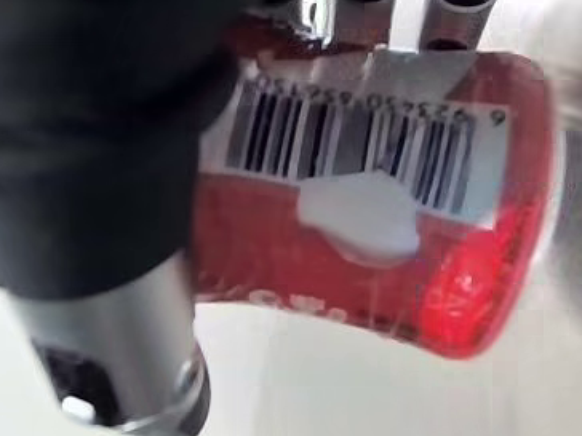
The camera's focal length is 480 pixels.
The estimated depth of the gum jar at pixel <414, 238> from the camera is 0.085 metres.
The image puts the spot at pixel <130, 270> at a depth of 0.068 metres.
The distance from the camera to the spot at pixel <82, 240> is 0.061 metres.
The 3D distance between the spot at pixel <130, 270> and the gum jar at pixel <414, 238> comes to 0.047 metres.
The actual distance between the spot at pixel <414, 318> and the spot at pixel <82, 240> is close to 0.058 metres.
The straight-line distance between the spot at pixel <231, 232> and the spot at pixel <422, 95> is 0.043 metres.
The real-world distance between the spot at pixel <448, 269> and the spot at pixel <451, 150> is approximately 0.021 metres.
Measured from the camera, the spot at pixel <422, 95> is 0.087 metres away.
